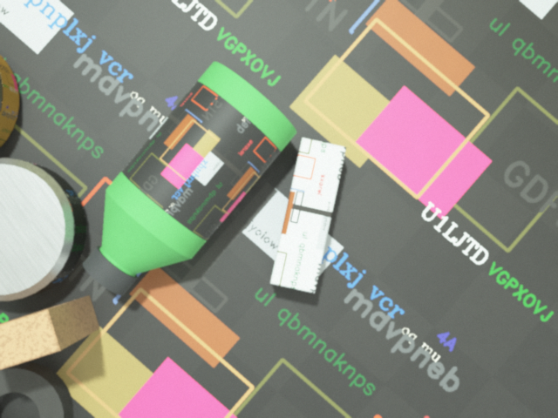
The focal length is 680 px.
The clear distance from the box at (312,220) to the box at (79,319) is 4 inches.
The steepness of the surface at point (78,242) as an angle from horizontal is 90°.
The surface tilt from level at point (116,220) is 43°.
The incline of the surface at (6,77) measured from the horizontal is 90°.
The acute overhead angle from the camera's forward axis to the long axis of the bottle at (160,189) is 40°.
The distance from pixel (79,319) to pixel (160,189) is 4 inches.
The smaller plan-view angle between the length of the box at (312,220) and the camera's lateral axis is 78°.
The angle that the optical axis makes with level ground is 88°.
